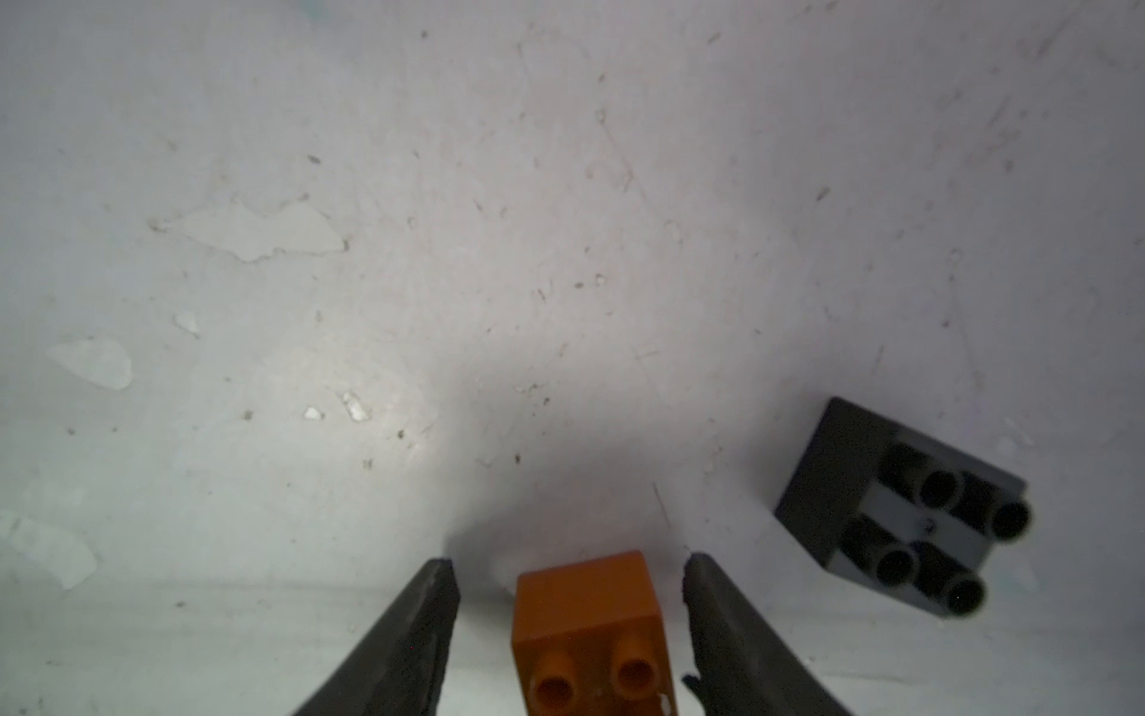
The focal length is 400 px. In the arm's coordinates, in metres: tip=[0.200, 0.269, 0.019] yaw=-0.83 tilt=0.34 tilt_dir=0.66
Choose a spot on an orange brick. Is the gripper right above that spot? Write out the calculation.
Orange brick: at (588, 619)
Going straight down, the gripper lands at: (567, 579)
Gap right in the picture ≈ 0.004 m
Gap up in the picture ≈ 0.000 m
Picture right, in the arm's axes = (cos(yaw), sin(yaw)) = (cos(-0.83), sin(-0.83)) = (0.675, -0.738)
Picture up, in the arm's axes = (-sin(yaw), cos(yaw)) = (0.738, 0.675)
Move = gap right * picture right + gap up * picture up = 0.004 * (0.675, -0.738) + 0.000 * (0.738, 0.675) = (0.003, -0.003) m
Goal = tip + move = (0.200, 0.269) + (0.003, -0.003) = (0.203, 0.266) m
Length of the move = sqrt(0.003^2 + (-0.003)^2) = 0.004 m
Lined up (within 0.02 m)? 0.004 < 0.02, so yes
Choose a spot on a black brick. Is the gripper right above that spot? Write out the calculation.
Black brick: at (893, 508)
Going straight down, the gripper lands at: (567, 579)
Gap right in the picture ≈ 0.064 m
Gap up in the picture ≈ 0.024 m
Picture right, in the arm's axes = (cos(yaw), sin(yaw)) = (cos(-0.83), sin(-0.83)) = (0.675, -0.738)
Picture up, in the arm's axes = (-sin(yaw), cos(yaw)) = (0.738, 0.675)
Move = gap right * picture right + gap up * picture up = 0.064 * (0.675, -0.738) + 0.024 * (0.738, 0.675) = (0.061, -0.031) m
Goal = tip + move = (0.200, 0.269) + (0.061, -0.031) = (0.261, 0.238) m
Length of the move = sqrt(0.061^2 + (-0.031)^2) = 0.068 m
Lined up (within 0.02 m)? 0.068 >= 0.02, so no
